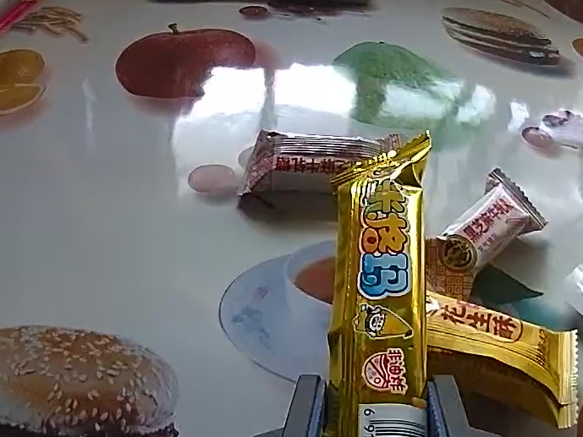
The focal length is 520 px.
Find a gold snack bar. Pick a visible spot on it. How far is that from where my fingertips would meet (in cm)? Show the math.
Where the fingertips would meet: pixel (368, 396), depth: about 13.1 cm
Gold snack bar: pixel (503, 357), depth: about 15.6 cm
Forward = object depth - fingertip depth = 15.6 - 13.1 = 2.5 cm
Right of the fingertips: about 4.2 cm
Down from the fingertips: about -0.5 cm
Distance = sqrt(forward^2 + right^2 + down^2) = sqrt(2.5^2 + 4.2^2 + (-0.5)^2) = 4.9 cm
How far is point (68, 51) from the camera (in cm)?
26.4
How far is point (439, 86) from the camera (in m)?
0.288
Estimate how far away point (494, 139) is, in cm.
26.5
